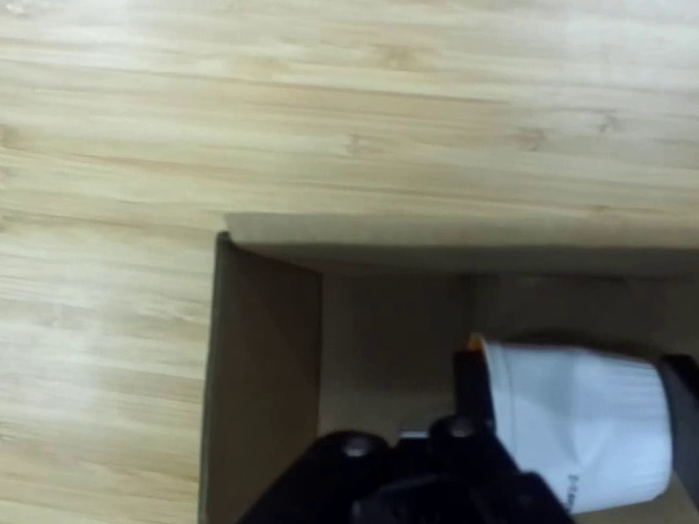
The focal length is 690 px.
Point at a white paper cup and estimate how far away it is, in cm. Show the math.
Position in the image: (577, 397)
Edges: (567, 346), (597, 509)
Size in the image = √((597 − 567)² + (509 − 346)²) = 166 px
Physical size ≈ 3.8 cm
Depth = focal length × physical size / size in the image = 690 × 3.8 / 166 = 15.8 cm
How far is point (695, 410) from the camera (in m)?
0.144
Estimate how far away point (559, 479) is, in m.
0.155
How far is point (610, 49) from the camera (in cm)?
19.6
